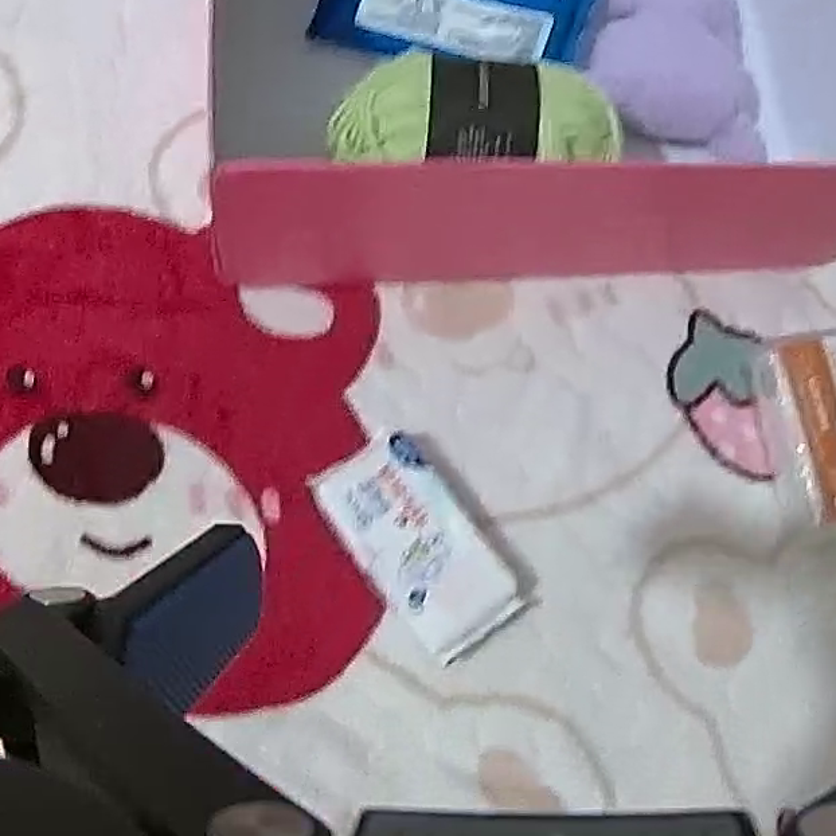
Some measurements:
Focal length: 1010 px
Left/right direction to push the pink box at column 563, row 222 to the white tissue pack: left.
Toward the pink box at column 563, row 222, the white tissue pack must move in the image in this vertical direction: up.
